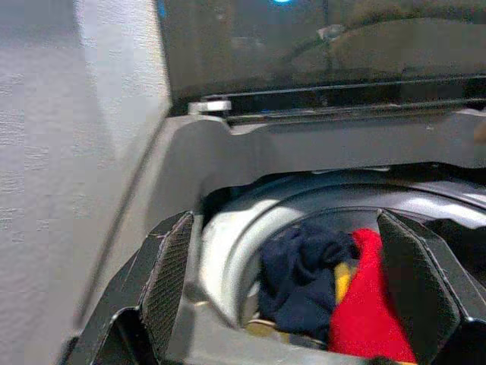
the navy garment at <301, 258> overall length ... 14.0 cm
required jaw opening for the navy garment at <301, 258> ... 8.7 cm
